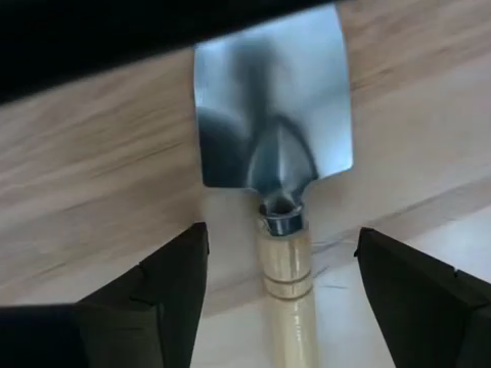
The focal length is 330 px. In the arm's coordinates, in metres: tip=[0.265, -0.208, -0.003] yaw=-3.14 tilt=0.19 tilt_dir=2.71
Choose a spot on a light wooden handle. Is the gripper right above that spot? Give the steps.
Light wooden handle: at (286, 296)
Spot straight below the gripper: (287, 234)
Offset right in the picture ≈ 0.000 m
Offset up in the picture ≈ -0.028 m
Picture right, in the arm's axes = (cos(yaw), sin(yaw)) = (cos(-3.14), sin(-3.14)) = (-1.000, -0.002)
Picture up, in the arm's axes = (-sin(yaw), cos(yaw)) = (0.002, -1.000)
Move = offset right × picture right + offset up × picture up = 0.000 × (-1.000, -0.002) + (-0.028) × (0.002, -1.000) = (0.000, 0.028) m
Target = tip + move = (0.265, -0.208) + (0.000, 0.028) = (0.265, -0.180) m
Distance to move = √(0.000² + 0.028²) = 0.028 m
Lined up (within 0.02 m)? 0.028 ≥ 0.02, so no
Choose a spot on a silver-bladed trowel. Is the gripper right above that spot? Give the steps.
Silver-bladed trowel: at (275, 112)
Spot straight below the gripper: (287, 234)
Offset right in the picture ≈ -0.004 m
Offset up in the picture ≈ 0.041 m
Picture right, in the arm's axes = (cos(yaw), sin(yaw)) = (cos(-3.14), sin(-3.14)) = (-1.000, -0.002)
Picture up, in the arm's axes = (-sin(yaw), cos(yaw)) = (0.002, -1.000)
Move = offset right × picture right + offset up × picture up = -0.004 × (-1.000, -0.002) + 0.041 × (0.002, -1.000) = (0.004, -0.041) m
Target = tip + move = (0.265, -0.208) + (0.004, -0.041) = (0.269, -0.249) m
Distance to move = √(0.004² + (-0.041)²) = 0.041 m
Lined up (within 0.02 m)? 0.041 ≥ 0.02, so no
